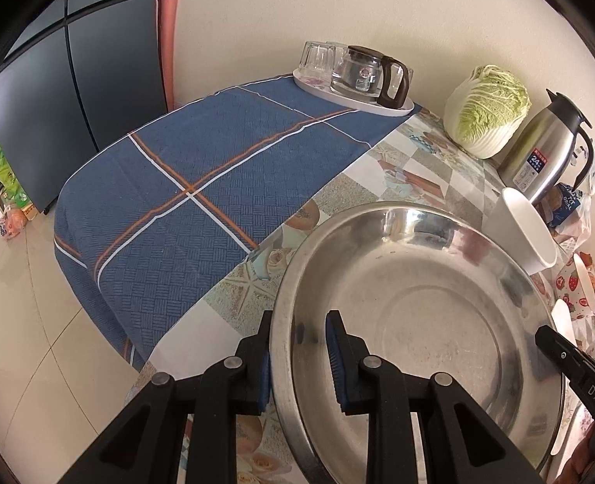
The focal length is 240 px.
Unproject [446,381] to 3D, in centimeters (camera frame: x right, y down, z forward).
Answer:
(5.1, 4.7, 5.9)

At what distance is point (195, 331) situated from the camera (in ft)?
0.446

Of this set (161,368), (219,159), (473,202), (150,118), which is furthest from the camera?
(150,118)

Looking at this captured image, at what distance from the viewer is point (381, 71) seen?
0.334 m

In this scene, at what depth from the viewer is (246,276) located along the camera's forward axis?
165 millimetres

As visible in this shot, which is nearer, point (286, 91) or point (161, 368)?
point (161, 368)

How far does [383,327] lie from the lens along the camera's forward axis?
13.4cm

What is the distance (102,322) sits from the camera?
0.179 m

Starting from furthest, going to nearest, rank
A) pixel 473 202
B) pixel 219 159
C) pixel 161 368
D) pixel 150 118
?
pixel 150 118
pixel 473 202
pixel 219 159
pixel 161 368

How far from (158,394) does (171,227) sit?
0.151 m

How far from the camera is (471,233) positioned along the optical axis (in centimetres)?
16.4

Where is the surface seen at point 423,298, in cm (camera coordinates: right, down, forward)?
(8.9, 3.9, 14.9)

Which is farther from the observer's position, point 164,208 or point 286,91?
point 286,91

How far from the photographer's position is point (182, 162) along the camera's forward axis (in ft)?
0.752

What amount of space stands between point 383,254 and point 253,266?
0.312 feet

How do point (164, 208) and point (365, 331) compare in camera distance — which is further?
point (164, 208)

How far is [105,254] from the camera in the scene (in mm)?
156

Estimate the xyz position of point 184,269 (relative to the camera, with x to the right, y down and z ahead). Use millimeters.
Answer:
(-83, 20, 160)

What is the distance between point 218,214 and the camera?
7.63 inches

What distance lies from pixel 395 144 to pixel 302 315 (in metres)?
0.300

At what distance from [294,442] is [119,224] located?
0.216 m

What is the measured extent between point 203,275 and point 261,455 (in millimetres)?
128

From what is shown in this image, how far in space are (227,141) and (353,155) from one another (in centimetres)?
15.1
